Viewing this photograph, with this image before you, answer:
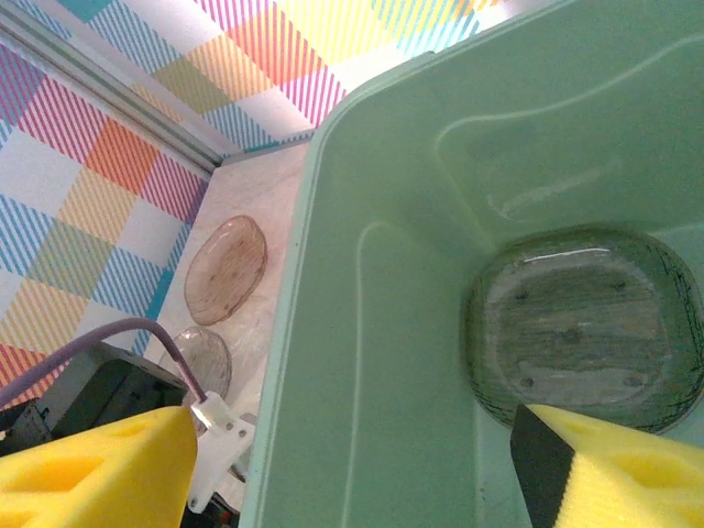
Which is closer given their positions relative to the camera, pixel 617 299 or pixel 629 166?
pixel 629 166

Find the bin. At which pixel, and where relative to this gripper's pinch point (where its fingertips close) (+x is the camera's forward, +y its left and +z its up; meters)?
[374,319], offset (0.151, -0.014, 0.005)

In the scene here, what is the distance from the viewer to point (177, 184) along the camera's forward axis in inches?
28.93

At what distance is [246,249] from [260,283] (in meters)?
0.066

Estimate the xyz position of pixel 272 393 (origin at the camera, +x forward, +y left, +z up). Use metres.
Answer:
(0.183, 0.032, -0.054)

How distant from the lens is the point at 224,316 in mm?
538

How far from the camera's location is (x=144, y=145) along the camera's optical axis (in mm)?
687

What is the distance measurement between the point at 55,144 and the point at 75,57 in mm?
121

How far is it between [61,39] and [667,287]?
2.377 feet

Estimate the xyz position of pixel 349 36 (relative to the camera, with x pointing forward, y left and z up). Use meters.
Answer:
(0.448, -0.003, 0.238)

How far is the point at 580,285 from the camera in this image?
0.308m

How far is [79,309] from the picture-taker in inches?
24.24

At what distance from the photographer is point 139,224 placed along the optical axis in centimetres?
68.3

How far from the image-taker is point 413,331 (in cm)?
27.4

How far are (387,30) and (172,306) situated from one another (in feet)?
1.520

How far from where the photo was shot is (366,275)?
24.6 cm

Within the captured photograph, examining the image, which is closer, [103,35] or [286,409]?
[286,409]

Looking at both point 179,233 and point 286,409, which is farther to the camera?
point 179,233
